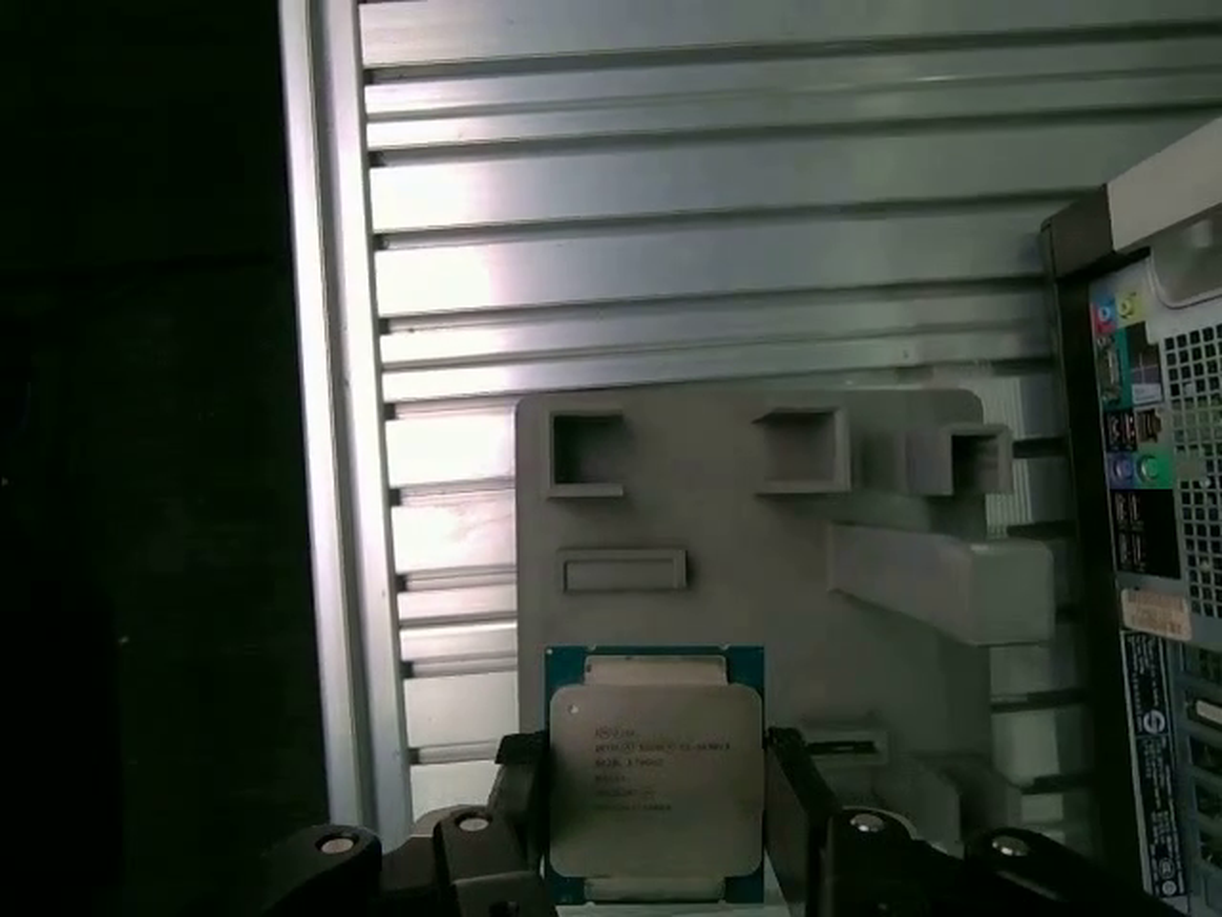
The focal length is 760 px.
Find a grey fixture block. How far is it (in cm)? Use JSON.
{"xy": [986, 593], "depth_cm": 20.9}
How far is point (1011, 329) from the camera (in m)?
0.361
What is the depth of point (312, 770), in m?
1.164
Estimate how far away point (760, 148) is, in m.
0.360
